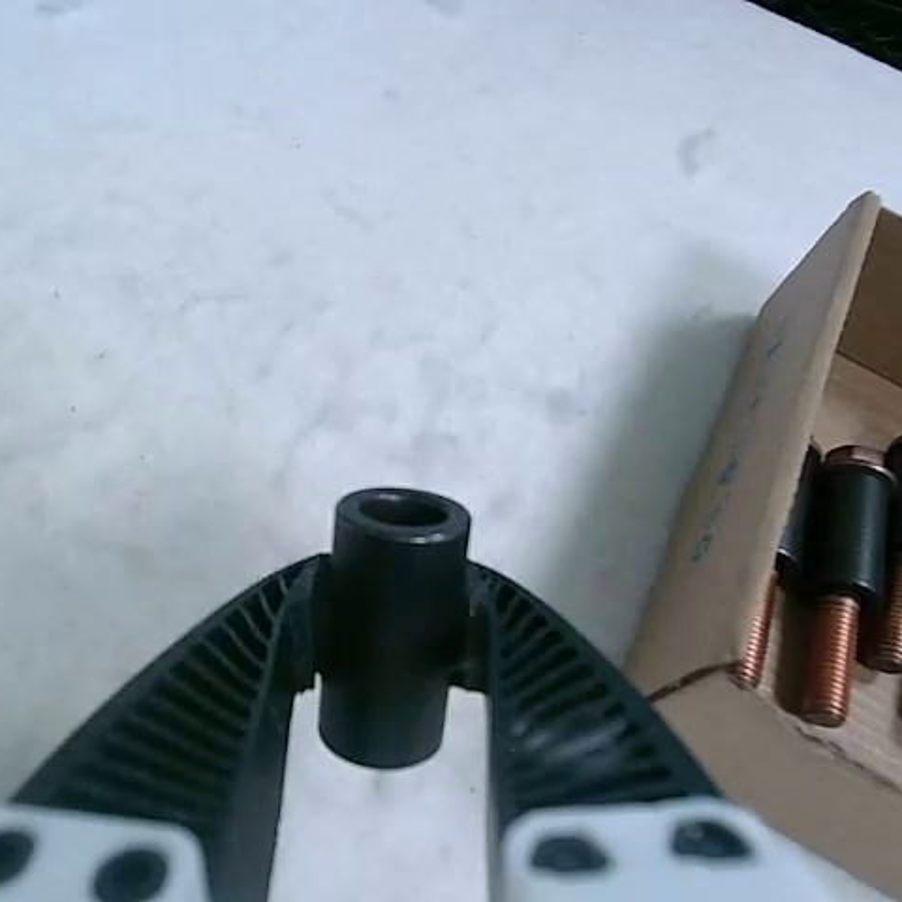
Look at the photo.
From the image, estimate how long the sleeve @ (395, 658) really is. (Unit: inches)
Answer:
1.7 in.
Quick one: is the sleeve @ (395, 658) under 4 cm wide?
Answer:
Yep.
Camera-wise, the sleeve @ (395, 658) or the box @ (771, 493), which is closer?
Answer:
The sleeve.
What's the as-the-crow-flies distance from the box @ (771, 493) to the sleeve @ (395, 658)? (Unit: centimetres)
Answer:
9.5 cm.
